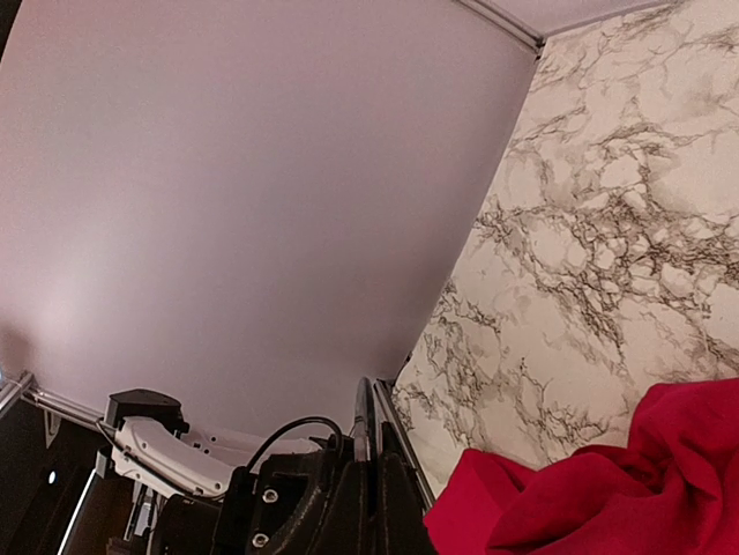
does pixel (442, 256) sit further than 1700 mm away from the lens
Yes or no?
no

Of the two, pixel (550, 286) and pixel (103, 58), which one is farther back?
pixel (103, 58)

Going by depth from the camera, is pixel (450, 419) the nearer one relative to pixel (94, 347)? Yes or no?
yes

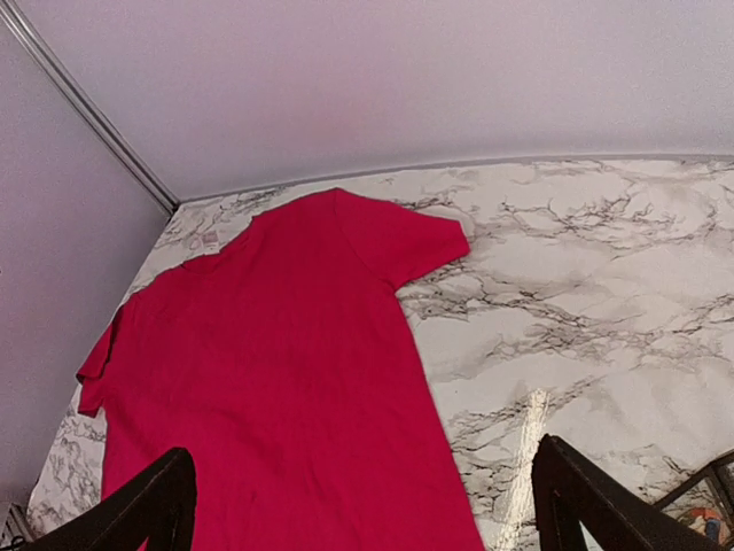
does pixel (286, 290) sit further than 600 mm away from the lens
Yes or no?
no

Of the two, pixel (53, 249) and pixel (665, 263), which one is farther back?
pixel (53, 249)

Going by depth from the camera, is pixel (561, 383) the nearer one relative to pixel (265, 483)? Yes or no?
yes

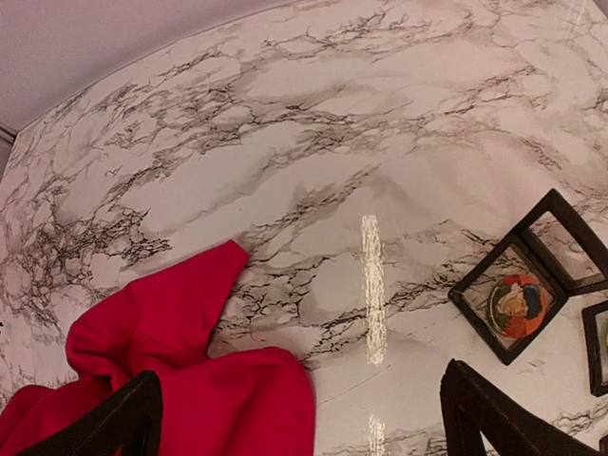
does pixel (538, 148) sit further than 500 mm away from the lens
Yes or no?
no

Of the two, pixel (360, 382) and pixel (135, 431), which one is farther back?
pixel (360, 382)

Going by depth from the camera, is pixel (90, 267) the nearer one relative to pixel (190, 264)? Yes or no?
no

